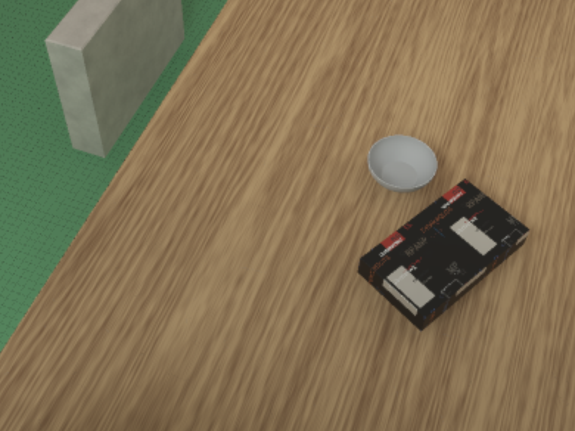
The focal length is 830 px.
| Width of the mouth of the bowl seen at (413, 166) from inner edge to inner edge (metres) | 0.086 meters |
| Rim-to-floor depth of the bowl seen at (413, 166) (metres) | 0.029 meters |
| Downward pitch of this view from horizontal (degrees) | 54° |
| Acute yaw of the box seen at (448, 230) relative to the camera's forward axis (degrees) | 47° |
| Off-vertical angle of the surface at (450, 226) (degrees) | 90° |
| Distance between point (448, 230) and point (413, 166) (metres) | 0.127 meters |
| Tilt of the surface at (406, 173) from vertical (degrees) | 89° |
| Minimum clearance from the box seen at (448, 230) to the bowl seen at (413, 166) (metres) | 0.025 meters |
